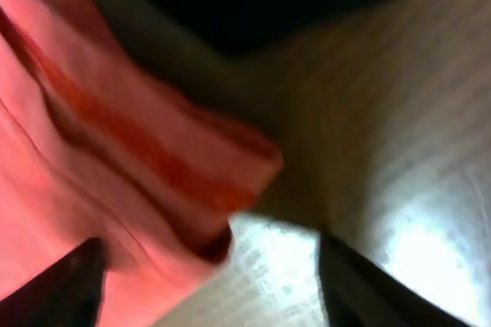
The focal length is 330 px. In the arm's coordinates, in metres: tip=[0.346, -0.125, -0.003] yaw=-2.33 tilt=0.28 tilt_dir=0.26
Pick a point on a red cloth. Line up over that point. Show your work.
Red cloth: at (52, 152)
Where the gripper would land: (210, 258)
Gap right in the image ≈ -0.051 m
Gap up in the image ≈ 0.029 m
Image right, in the arm's axes = (cos(yaw), sin(yaw)) = (cos(-2.33), sin(-2.33)) = (-0.688, -0.725)
Image up, in the arm's axes = (-sin(yaw), cos(yaw)) = (0.725, -0.688)
Move = gap right × image right + gap up × image up = -0.051 × (-0.688, -0.725) + 0.029 × (0.725, -0.688) = (0.056, 0.017) m
New position = tip + move = (0.346, -0.125) + (0.056, 0.017) = (0.402, -0.108) m
Distance to move = √(0.056² + 0.017²) = 0.059 m
Already lined up (within 0.02 m)? 0.059 ≥ 0.02, so no
